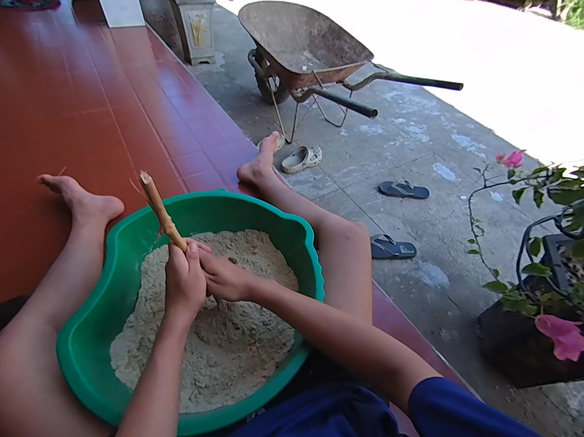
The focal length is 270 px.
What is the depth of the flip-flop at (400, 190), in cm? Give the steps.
Endpoints: (378, 186), (429, 191)
Physical span ≈ 26.8 cm
Apparent span = √((429 - 378)² + (191 - 186)²) = 51 px
Depth = focal length × physical span / apparent span = 270 × 26.8 / 51 = 141.9 cm
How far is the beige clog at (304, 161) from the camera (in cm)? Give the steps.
Endpoints: (281, 166), (322, 151)
Physical span ≈ 24.3 cm
Apparent span = √((322 - 281)² + (166 - 151)²) = 44 px
Depth = focal length × physical span / apparent span = 270 × 24.3 / 44 = 149.1 cm
